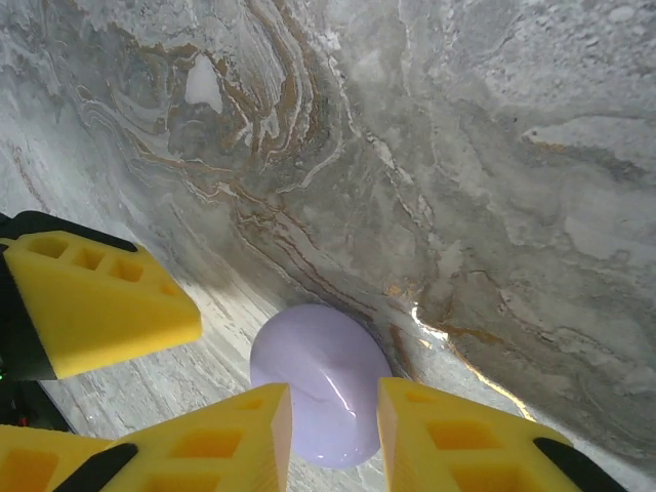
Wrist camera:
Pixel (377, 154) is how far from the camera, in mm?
105 millimeters or so.
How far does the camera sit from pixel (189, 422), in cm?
Approximately 7.1 centimeters.
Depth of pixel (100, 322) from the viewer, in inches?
It's about 5.1 inches away.
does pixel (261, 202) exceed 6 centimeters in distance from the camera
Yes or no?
Yes.
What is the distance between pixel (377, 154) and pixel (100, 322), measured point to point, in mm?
Roughly 103 millimeters in a straight line.
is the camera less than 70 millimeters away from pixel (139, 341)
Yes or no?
No.
